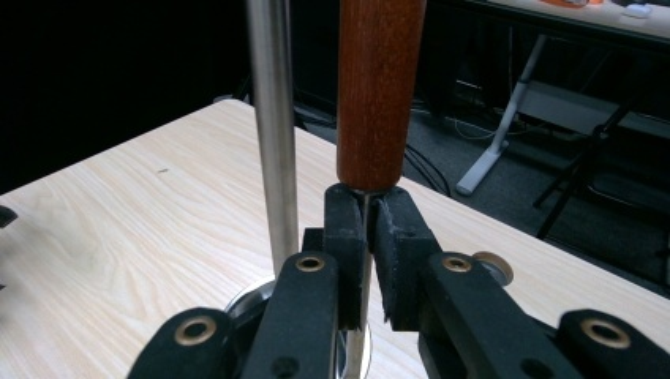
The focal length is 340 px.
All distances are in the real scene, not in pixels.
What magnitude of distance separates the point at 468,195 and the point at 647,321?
4.048ft

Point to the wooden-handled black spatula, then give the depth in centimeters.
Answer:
(378, 87), 8.1 centimeters

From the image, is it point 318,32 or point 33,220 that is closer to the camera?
point 33,220

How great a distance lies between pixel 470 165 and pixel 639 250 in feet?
2.518

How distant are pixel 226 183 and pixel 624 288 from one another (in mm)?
512

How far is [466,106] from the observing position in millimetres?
2155

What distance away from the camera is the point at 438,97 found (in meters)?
1.908

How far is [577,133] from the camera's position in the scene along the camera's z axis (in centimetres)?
202.3

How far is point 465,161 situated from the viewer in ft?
5.858

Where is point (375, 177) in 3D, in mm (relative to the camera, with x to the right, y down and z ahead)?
(11, -3, 92)

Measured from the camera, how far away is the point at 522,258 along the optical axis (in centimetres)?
41.9

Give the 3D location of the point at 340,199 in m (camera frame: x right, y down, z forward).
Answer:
(0.002, 0.003, 0.094)

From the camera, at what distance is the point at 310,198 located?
1.561ft

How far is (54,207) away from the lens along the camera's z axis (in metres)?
0.437

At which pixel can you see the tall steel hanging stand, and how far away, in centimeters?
(272,135), 16.8 centimeters

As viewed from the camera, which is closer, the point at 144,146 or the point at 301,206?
the point at 301,206

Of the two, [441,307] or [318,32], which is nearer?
[441,307]

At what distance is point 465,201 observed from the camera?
1544 millimetres

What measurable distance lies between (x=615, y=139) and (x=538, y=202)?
0.476 m
